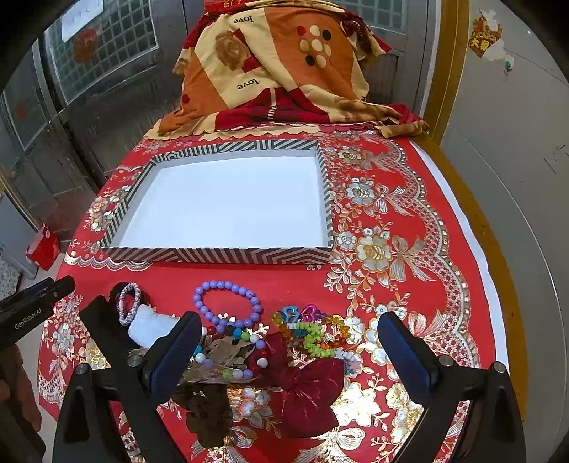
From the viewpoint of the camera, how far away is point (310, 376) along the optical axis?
169mm

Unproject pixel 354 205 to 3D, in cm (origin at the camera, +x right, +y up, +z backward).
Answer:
(9.8, 6.8, -30.4)

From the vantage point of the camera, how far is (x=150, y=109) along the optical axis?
62.4 cm

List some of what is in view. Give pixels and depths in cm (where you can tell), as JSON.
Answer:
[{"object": "dark red bow", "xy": [302, 388], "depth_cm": 16.3}, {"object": "striped tray", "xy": [221, 255], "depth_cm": 23.7}, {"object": "red floral cloth", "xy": [391, 221], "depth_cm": 28.6}, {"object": "purple bead bracelet", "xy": [228, 301]}, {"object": "brown scrunchie", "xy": [210, 417], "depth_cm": 15.0}, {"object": "red paper ornament", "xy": [484, 37]}]

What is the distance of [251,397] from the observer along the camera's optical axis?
17.8 cm

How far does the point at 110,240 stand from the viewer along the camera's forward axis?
0.852 ft

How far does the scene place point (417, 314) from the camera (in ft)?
0.694

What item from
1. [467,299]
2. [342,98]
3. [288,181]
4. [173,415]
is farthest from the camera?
[342,98]

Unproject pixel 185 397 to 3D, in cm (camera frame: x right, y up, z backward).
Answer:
(-9.8, -14.0, -16.1)

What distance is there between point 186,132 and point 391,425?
26.75 inches

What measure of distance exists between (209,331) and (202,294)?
0.047 metres

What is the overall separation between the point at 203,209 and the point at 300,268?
0.173 metres

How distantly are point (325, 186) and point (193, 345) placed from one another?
258 millimetres

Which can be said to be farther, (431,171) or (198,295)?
(431,171)

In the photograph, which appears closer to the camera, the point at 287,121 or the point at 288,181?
the point at 288,181

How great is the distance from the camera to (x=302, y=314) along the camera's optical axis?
0.721 feet

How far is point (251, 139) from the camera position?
16.76 inches

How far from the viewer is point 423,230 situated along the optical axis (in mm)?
276
